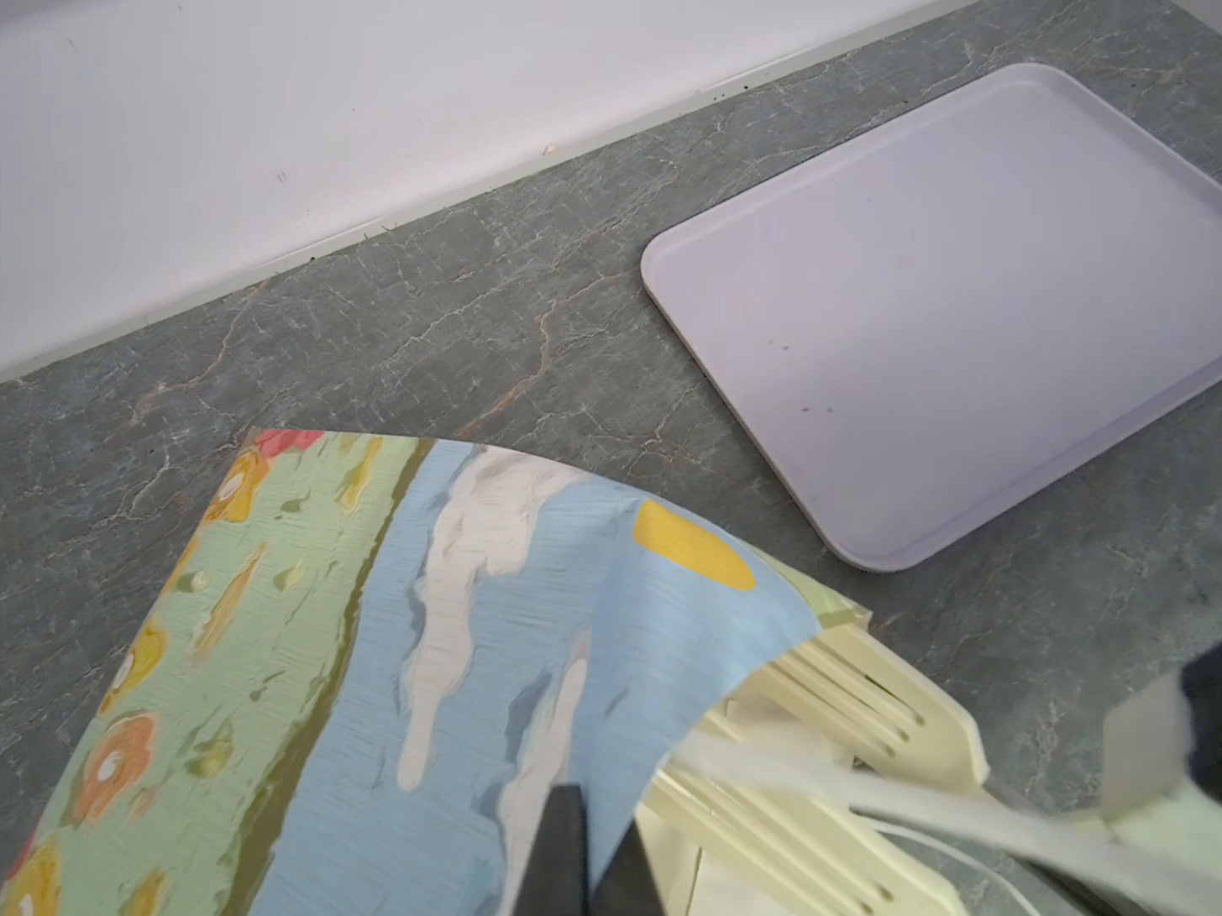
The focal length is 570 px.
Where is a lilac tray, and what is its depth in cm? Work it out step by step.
Position in the image: (977, 291)
Endpoints: (893, 120), (1095, 455)
Size in the image = sqrt((1095 - 893)**2 + (455 - 120)**2) = 391 px
Physical size ~ 28.1 cm
Distance = focal length * physical size / size in the image = 570 * 28.1 / 391 = 41.0 cm
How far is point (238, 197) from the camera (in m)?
0.429
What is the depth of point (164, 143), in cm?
38.3
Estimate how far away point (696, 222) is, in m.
0.419
